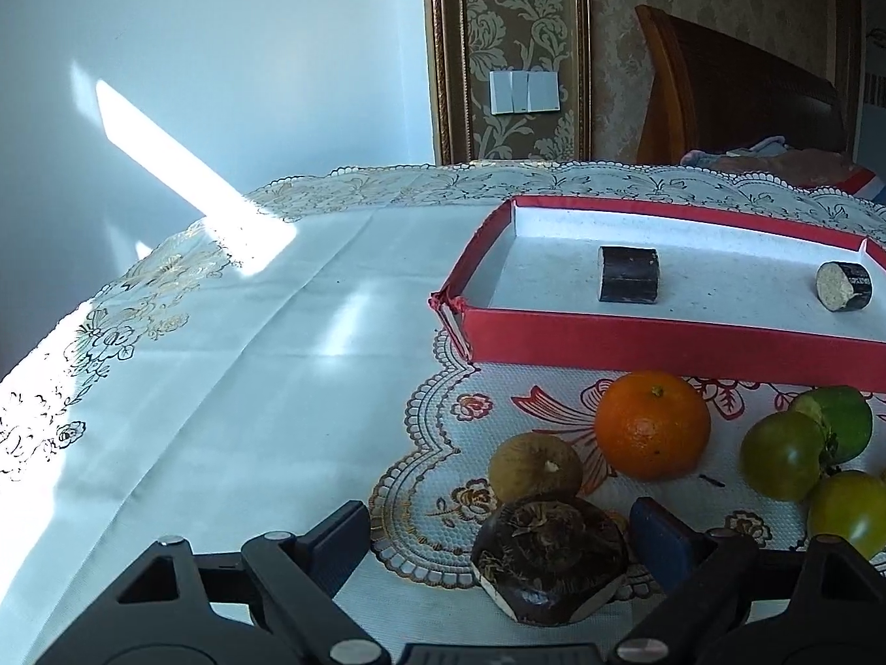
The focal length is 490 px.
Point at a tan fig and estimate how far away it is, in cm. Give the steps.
Location: (536, 468)
Opposite edges: (487, 471), (580, 460)
Apparent span = √((580 − 487)² + (471 − 460)²) = 94 px
True span ≈ 3.1 cm
Distance from the camera = focal length × true span / apparent span = 490 × 3.1 / 94 = 16.2 cm
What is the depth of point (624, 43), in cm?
97.3
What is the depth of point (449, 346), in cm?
24.9
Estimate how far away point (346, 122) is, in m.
0.74
